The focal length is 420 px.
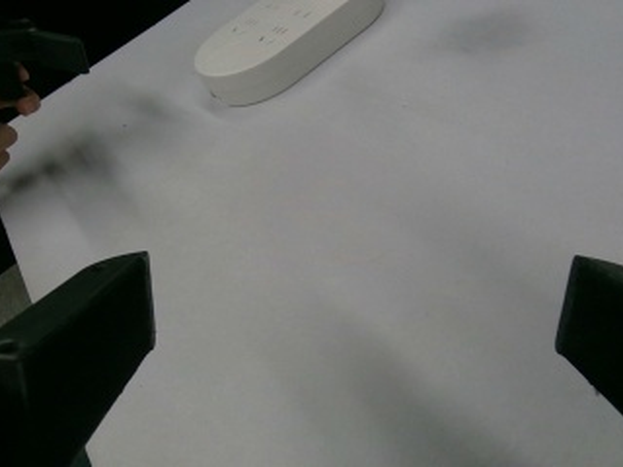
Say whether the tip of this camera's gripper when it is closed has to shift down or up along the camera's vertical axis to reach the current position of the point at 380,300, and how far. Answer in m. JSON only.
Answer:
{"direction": "down", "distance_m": 0.024}

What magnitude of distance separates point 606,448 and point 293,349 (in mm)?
120

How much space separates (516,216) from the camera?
0.195 meters

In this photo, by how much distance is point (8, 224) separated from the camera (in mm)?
356

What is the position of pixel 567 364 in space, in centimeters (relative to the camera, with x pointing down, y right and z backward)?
(4.7, 9.2, -15.2)

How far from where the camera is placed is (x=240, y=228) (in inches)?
10.07

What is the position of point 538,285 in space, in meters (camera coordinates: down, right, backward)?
(0.021, 0.093, -0.173)

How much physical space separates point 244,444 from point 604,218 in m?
0.180

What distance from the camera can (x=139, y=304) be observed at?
3.41 inches

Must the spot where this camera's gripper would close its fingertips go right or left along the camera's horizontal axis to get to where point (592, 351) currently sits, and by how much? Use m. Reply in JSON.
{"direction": "right", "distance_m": 0.047}

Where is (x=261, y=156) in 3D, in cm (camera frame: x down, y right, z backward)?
(-5.3, -3.4, -29.1)

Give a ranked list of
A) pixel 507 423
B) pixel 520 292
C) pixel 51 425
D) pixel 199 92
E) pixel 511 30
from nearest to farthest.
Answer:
pixel 51 425 < pixel 507 423 < pixel 520 292 < pixel 511 30 < pixel 199 92

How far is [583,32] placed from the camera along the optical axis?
0.837 feet

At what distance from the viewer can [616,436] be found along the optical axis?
0.442 feet

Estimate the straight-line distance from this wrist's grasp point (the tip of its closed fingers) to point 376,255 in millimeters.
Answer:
100

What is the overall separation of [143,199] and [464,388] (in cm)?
25.0

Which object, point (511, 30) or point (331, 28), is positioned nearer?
point (511, 30)

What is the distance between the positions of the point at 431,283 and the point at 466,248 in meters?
0.024

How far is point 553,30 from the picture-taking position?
0.872 ft

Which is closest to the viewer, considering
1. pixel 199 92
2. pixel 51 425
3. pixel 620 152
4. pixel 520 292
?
pixel 51 425

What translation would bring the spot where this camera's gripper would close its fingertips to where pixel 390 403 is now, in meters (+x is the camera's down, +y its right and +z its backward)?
(0.060, 0.022, -0.053)

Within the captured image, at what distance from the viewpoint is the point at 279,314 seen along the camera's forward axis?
20.9 cm

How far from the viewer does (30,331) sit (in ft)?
0.207

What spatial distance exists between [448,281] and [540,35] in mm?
187

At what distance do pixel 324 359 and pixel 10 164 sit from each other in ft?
1.355

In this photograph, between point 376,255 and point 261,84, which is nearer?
point 376,255
